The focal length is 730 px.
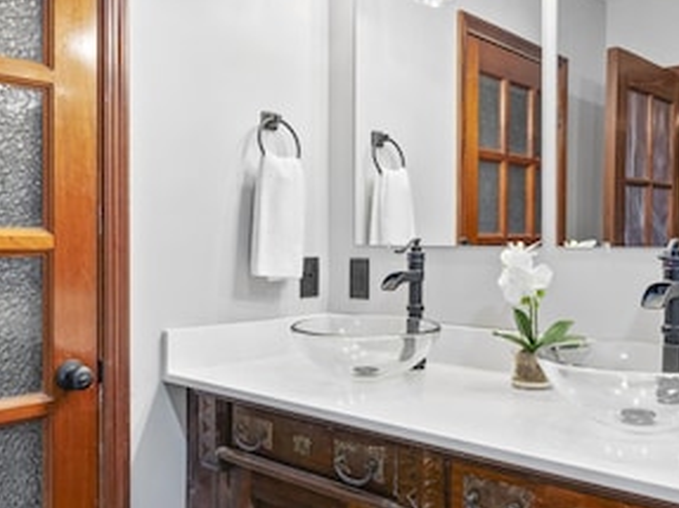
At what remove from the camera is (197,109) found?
1.82 metres

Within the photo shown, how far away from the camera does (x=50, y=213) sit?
157cm

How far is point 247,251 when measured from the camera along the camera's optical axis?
1939 mm

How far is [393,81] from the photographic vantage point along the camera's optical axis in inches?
79.1

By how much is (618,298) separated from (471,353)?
1.32ft

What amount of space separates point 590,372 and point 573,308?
0.51m

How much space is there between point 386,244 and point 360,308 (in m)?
0.21

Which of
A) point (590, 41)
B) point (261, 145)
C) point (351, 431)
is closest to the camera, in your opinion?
point (351, 431)

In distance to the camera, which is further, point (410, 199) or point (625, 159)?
point (410, 199)

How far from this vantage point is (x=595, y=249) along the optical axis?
163cm

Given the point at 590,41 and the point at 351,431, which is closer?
the point at 351,431

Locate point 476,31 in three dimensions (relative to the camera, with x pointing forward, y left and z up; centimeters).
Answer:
(184, -36, 58)

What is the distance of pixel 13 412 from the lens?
1.52 meters

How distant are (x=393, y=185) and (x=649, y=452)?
1.08 meters

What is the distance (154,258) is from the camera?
175cm

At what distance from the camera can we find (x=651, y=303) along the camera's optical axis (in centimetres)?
129

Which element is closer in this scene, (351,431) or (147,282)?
(351,431)

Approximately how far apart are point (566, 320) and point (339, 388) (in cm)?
55

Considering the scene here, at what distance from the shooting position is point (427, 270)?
1.94 meters

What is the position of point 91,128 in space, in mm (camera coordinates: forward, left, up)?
(1618, 535, 275)

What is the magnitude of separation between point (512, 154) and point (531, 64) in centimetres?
22

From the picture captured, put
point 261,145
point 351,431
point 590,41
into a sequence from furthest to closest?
point 261,145 → point 590,41 → point 351,431

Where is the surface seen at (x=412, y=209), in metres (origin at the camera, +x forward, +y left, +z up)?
(1.97, -0.20, 0.12)
